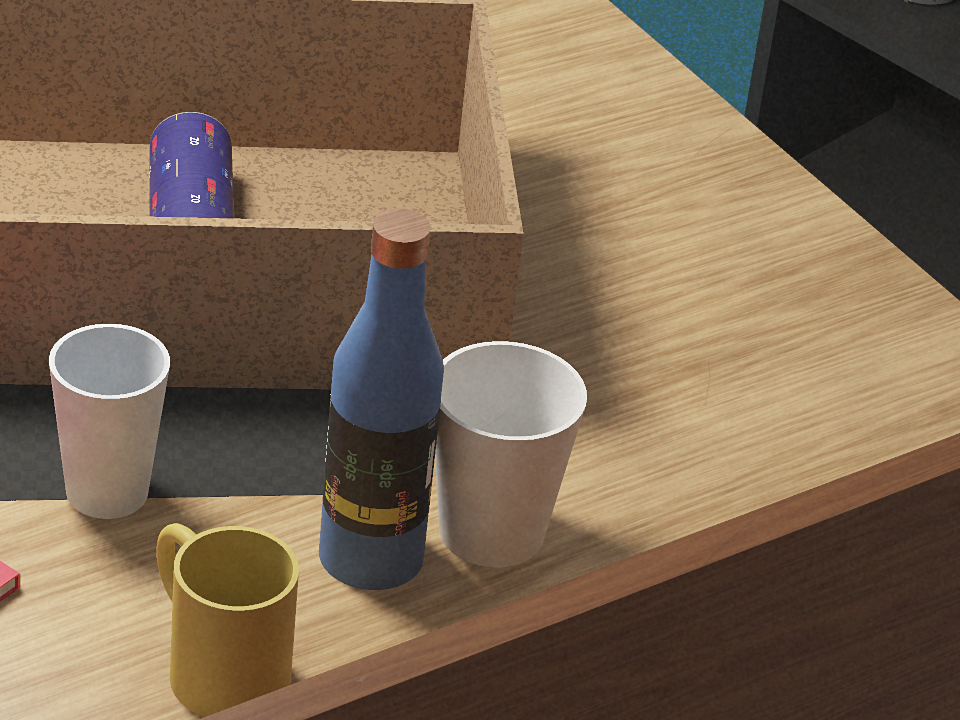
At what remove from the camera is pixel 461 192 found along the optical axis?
1992mm

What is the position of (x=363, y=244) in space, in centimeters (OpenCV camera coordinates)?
(-6.8, -6.7, 175.7)

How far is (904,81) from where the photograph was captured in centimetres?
327.3

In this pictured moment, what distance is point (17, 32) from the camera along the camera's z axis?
6.365 ft

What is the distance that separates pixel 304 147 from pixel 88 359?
36.0 cm

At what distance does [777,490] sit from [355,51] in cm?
42.3

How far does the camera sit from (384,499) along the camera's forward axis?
1.645 m

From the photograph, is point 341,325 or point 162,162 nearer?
point 341,325

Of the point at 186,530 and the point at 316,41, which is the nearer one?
the point at 186,530

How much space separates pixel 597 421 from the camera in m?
1.822

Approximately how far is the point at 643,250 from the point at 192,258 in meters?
0.347

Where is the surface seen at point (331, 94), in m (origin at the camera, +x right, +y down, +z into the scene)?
(-0.098, -0.176, 1.991)

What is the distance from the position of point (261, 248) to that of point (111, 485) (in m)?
0.168

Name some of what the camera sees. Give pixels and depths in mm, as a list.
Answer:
- cup (108,415): 1654 mm
- bottle (383,418): 1610 mm

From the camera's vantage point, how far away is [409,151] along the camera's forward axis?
202.4cm

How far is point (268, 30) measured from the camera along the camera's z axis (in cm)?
195.6

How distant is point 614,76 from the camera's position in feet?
6.978

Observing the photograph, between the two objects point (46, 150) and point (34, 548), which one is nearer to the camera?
point (34, 548)
